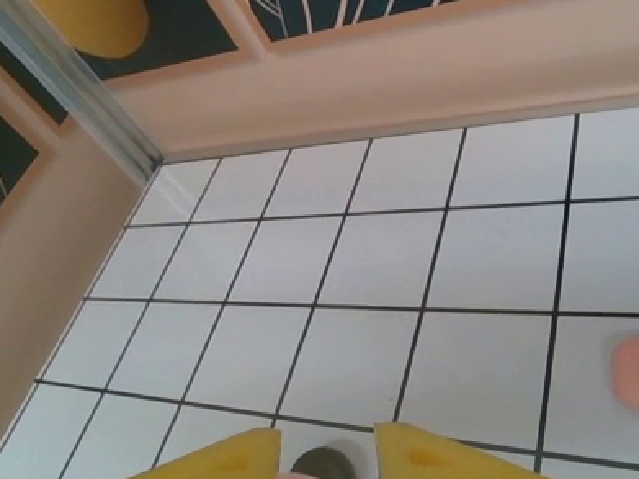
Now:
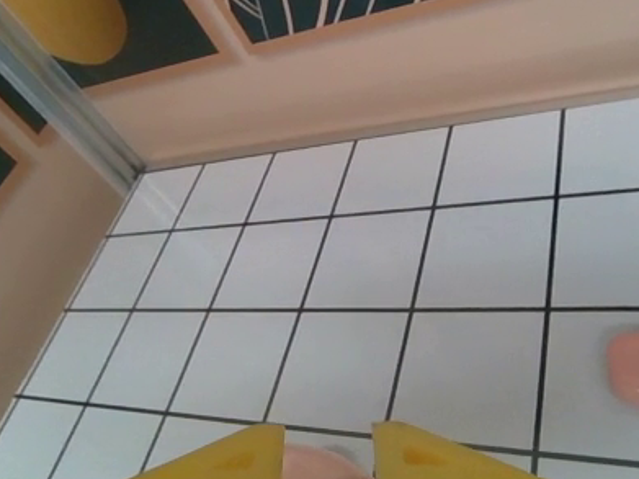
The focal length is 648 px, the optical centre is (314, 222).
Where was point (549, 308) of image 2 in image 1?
[557, 312]
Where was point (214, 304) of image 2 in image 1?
[230, 297]
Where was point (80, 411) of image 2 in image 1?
[98, 397]
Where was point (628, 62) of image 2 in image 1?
out of view
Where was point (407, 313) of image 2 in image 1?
[418, 312]
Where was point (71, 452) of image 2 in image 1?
[89, 436]
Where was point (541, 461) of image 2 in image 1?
[544, 462]
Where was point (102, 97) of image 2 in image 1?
[122, 90]
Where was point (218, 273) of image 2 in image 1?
[233, 267]
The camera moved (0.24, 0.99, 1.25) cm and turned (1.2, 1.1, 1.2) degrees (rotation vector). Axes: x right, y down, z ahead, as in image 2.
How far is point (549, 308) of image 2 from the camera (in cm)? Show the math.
Match in image 1: (557, 312)
Lens distortion: small
Corrected for the turn = (557, 312) rotated by (-1.2, -1.1, -1.2) degrees = (546, 320)
Parallax in y = 320 - 308 = 12 px
Pixels from centre = 320 - 222 = 98 px
Depth = (focal length * move down - pixels from centre * move ahead) / parallax = (648 * 0.99 - 98 * 1.25) / 12 = (641.52 - 122.5) / 12 = 519.02 / 12 = 43.3 cm
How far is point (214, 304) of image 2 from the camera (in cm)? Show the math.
Match in image 1: (230, 297)
Lens distortion: small
Corrected for the turn = (230, 297) rotated by (-1.2, -1.1, -1.2) degrees = (219, 313)
Parallax in y = 313 - 304 = 9 px, too small to triangulate
Depth by eye ≈ 59.4 cm
